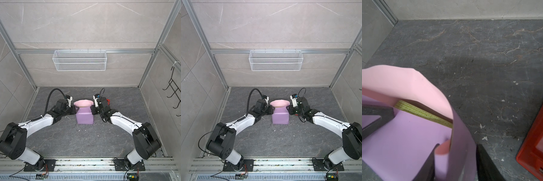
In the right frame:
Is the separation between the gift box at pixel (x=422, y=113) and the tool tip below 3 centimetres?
No
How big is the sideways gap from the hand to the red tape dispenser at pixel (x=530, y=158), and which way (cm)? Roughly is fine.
11 centimetres to the right
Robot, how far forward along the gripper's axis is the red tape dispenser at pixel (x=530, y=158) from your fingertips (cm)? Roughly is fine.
3 centimetres
